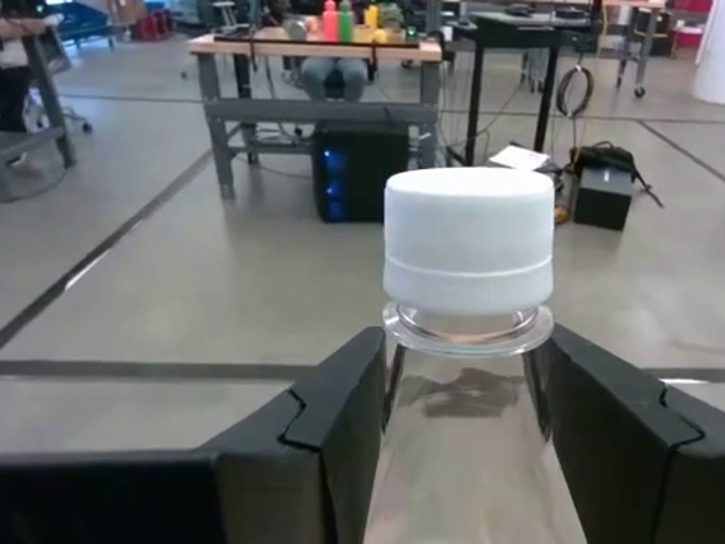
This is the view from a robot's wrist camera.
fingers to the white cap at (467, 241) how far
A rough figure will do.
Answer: Approximately 1 inch.
